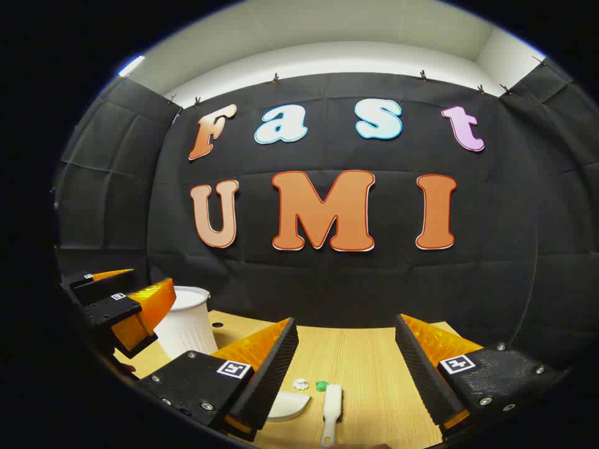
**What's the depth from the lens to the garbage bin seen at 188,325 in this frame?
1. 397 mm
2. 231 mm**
1.

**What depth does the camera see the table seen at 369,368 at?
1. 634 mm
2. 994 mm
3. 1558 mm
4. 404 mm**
4.

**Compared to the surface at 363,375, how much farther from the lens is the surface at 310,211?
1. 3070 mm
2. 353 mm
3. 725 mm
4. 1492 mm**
2.

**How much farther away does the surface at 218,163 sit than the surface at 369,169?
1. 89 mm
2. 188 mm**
2.

